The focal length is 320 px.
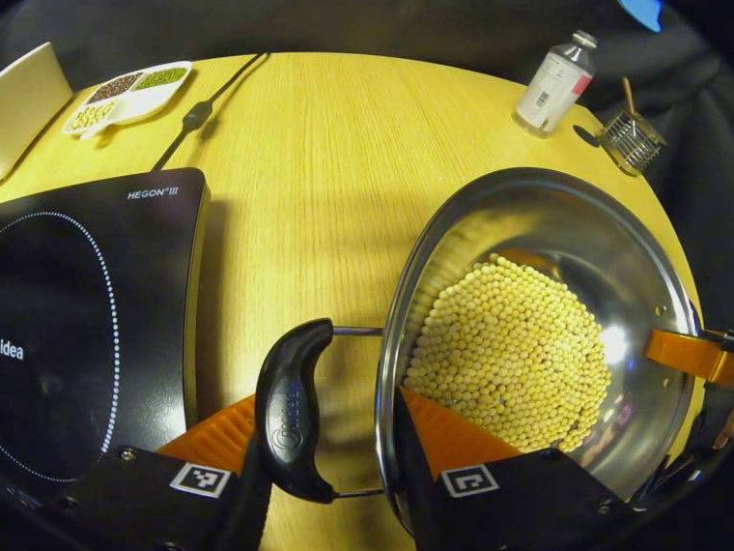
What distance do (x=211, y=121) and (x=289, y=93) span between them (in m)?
0.09

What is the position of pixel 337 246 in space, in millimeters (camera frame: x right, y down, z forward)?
(-19, -21, 203)

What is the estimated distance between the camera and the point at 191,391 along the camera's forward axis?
11.5cm

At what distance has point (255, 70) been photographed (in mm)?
286

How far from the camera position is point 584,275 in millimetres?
205

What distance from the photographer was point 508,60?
342 millimetres

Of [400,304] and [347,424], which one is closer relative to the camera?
[400,304]

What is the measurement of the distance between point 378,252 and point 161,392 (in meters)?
0.16

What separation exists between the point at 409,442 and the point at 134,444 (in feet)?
0.39

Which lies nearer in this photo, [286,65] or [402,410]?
[402,410]

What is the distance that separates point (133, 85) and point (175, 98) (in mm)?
88

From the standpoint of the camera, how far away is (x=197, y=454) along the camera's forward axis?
0.248 ft

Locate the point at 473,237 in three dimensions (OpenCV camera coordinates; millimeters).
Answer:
(65, -26, 178)

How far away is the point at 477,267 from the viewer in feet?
0.66

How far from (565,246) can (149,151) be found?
36.7 cm

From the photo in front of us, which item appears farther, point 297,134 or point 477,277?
point 297,134

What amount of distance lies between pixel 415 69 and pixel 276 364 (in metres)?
0.45

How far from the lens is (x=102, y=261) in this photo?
0.384ft

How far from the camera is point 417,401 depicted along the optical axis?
0.13 m

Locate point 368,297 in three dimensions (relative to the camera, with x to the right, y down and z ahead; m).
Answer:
(0.001, 0.015, 0.192)

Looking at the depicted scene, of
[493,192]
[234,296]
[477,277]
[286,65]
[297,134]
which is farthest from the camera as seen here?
[286,65]

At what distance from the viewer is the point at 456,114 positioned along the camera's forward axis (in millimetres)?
297

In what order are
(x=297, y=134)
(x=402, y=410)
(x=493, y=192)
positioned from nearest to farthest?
(x=402, y=410) < (x=493, y=192) < (x=297, y=134)
